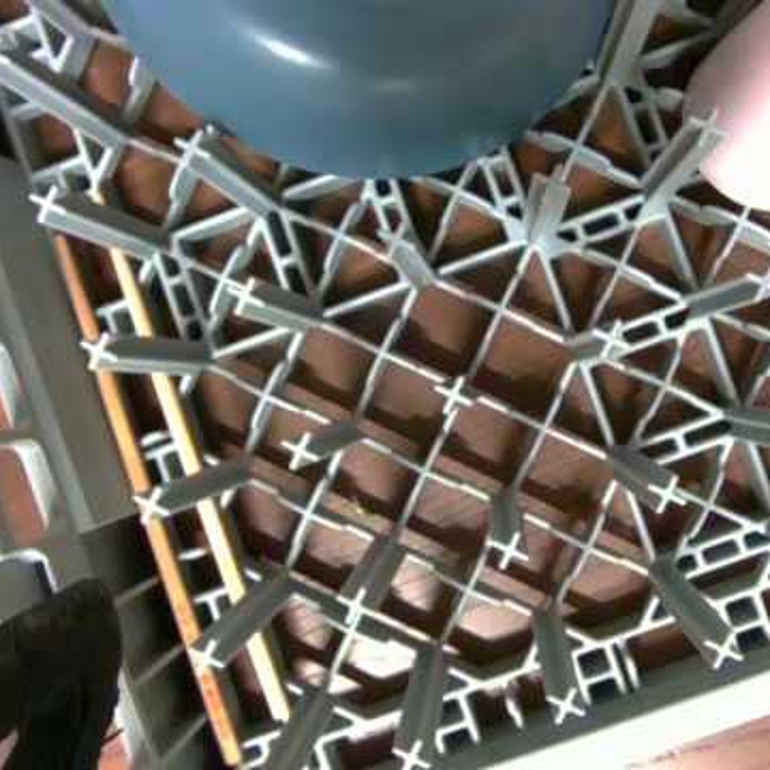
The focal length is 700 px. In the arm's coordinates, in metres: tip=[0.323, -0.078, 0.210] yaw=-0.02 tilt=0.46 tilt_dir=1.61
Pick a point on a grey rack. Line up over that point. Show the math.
Grey rack: pixel (520, 428)
Going straight down, the gripper lands at: (487, 474)
Offset right in the image ≈ 0.016 m
Offset up in the image ≈ 0.020 m
Image right, in the arm's axes = (cos(yaw), sin(yaw)) = (cos(-0.02), sin(-0.02)) = (1.000, -0.020)
Image up, in the arm's axes = (-sin(yaw), cos(yaw)) = (0.020, 1.000)
Move = offset right · image right + offset up · image up = 0.016 · (1.000, -0.020) + 0.020 · (0.020, 1.000) = (0.016, 0.020) m
New position = tip + move = (0.323, -0.078) + (0.016, 0.020) = (0.339, -0.058) m
Length of the move = √(0.016² + 0.020²) = 0.026 m
Lined up already (within 0.02 m)? 0.026 ≥ 0.02, so no
